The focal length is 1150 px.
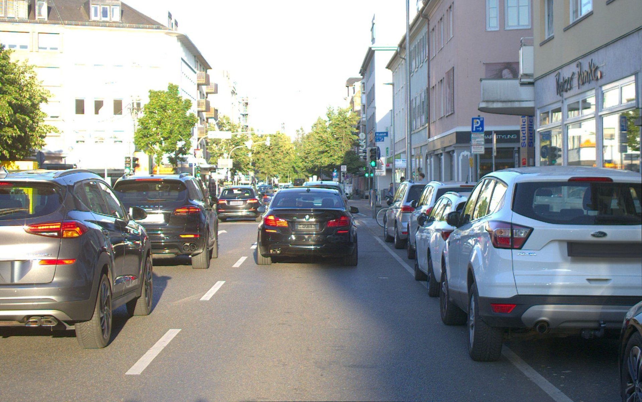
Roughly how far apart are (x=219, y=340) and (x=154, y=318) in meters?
1.95

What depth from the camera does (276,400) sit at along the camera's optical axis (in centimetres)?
817

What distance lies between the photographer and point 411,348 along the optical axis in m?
10.9

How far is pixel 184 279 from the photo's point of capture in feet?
60.5

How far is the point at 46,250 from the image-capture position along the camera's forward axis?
1013 centimetres

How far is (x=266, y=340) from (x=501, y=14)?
4438 cm

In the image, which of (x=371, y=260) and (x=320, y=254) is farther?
(x=371, y=260)

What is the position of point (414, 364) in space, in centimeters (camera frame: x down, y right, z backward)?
(143, 82, -983)

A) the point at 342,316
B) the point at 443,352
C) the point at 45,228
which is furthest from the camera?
the point at 342,316

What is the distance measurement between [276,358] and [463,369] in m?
1.71

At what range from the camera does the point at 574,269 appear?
29.7ft

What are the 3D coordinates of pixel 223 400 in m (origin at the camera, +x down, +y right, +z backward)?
(1.43, -0.68, -8.15)

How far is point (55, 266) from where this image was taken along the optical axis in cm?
972

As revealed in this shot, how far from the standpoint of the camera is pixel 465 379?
29.9 feet

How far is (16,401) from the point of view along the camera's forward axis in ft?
26.6

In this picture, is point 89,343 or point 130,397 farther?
point 89,343

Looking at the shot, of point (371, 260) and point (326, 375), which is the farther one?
point (371, 260)

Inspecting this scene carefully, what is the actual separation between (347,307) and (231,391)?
20.1ft

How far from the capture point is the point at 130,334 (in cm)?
1165

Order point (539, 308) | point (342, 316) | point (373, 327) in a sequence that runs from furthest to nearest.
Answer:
1. point (342, 316)
2. point (373, 327)
3. point (539, 308)

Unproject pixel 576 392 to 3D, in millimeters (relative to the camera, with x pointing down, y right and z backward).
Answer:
(1447, 1923, -8555)

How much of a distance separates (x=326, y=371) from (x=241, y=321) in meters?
3.62

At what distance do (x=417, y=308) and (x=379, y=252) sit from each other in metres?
11.6
